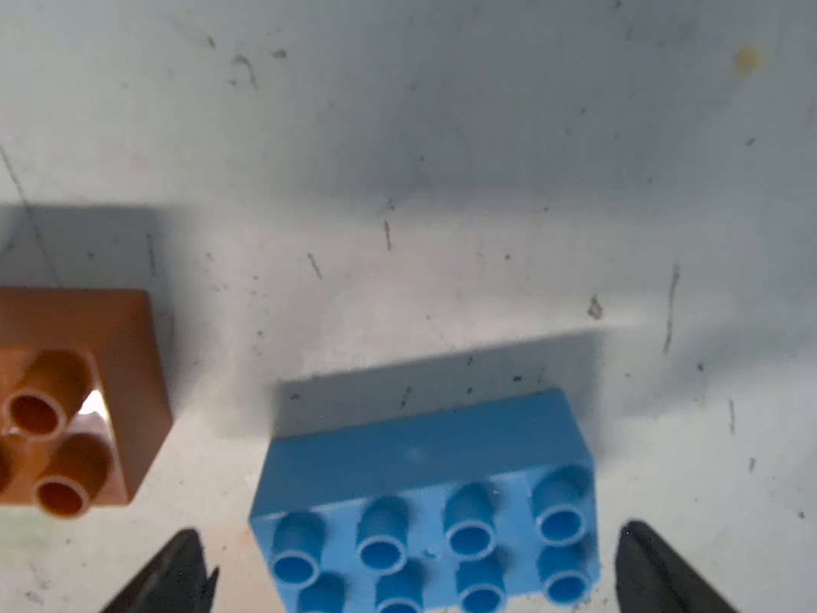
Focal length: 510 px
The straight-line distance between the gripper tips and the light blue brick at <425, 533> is 5 mm.
